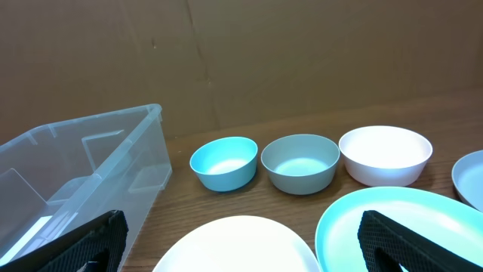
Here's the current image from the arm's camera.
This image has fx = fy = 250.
1. Looking at the picture, what's the actual width of the blue bowl at pixel x=223, y=159 in centimeters? Round it. Leave out the unit.
11
2. How far is the plate at pixel x=433, y=214 from the white round dish at pixel x=242, y=242 in centimeters? Round it. Leave out the unit.
23
